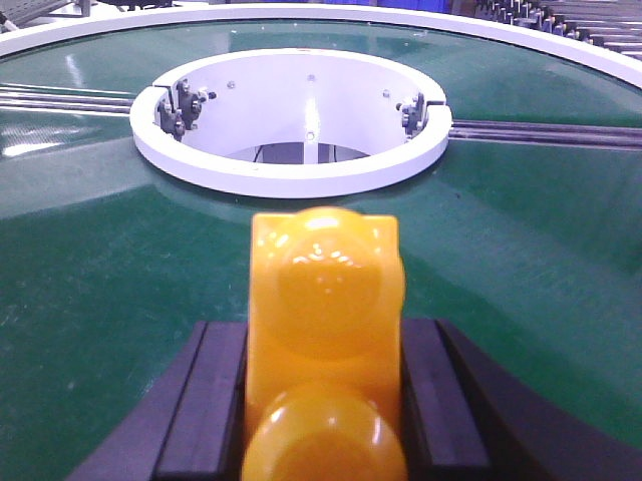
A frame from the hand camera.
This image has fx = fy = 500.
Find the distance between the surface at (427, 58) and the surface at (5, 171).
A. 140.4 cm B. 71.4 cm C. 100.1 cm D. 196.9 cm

C

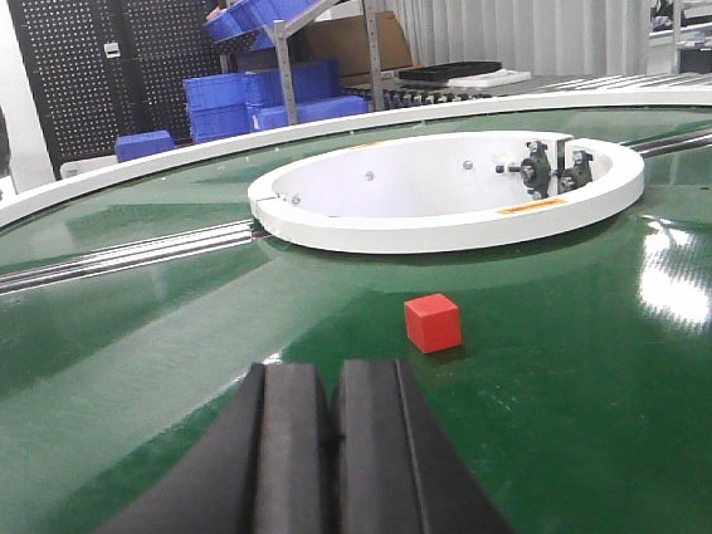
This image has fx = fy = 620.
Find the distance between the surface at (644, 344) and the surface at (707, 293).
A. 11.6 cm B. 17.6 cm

A

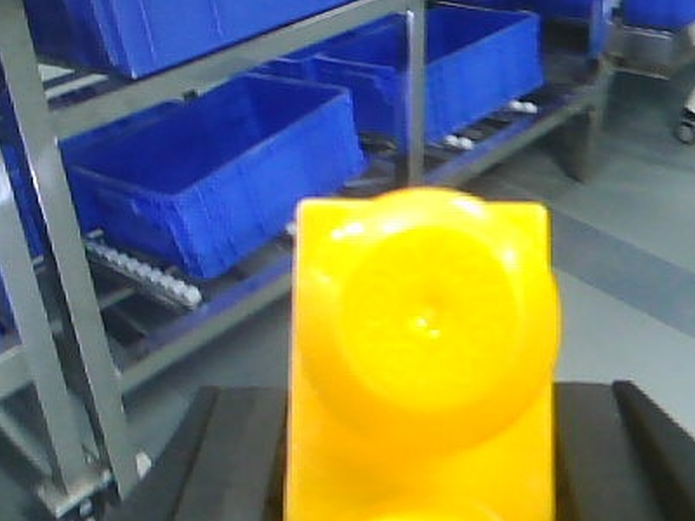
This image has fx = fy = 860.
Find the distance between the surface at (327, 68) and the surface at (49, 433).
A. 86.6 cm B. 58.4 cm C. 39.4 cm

A

